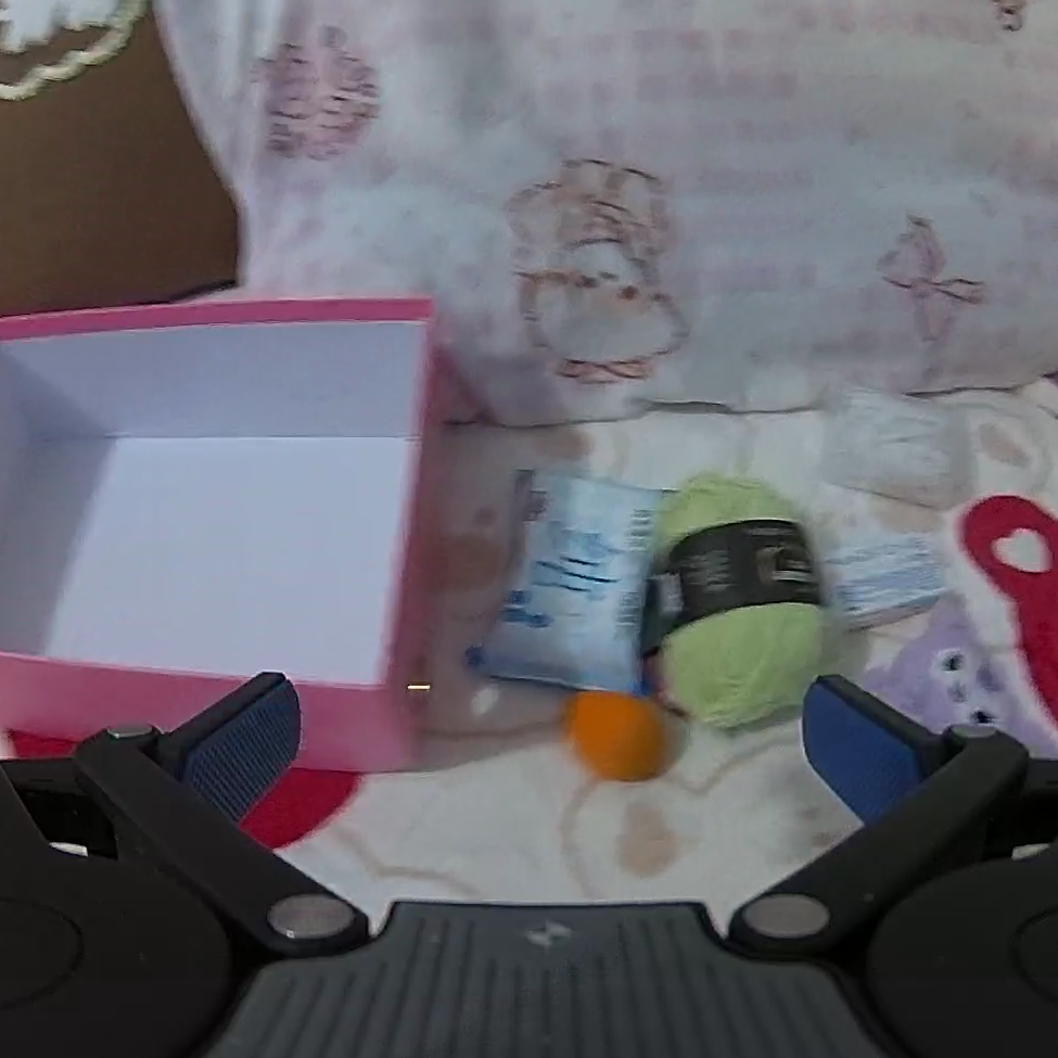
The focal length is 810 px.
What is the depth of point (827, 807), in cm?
34.7
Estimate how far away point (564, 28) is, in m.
0.39
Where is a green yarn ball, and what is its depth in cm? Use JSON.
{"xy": [729, 667], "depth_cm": 34.1}
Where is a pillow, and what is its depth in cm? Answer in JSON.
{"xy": [772, 114], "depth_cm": 41.5}
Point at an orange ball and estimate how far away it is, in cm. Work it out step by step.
Pixel: (615, 736)
Endpoints: (566, 732), (665, 741)
Span in the image = √((665 - 566)² + (741 - 732)²) = 99 px
Actual span ≈ 4.6 cm
Depth = focal length · actual span / span in the image = 810 · 4.6 / 99 = 37.6 cm
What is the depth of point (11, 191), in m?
0.43
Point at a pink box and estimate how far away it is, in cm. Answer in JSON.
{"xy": [132, 511], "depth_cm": 44.0}
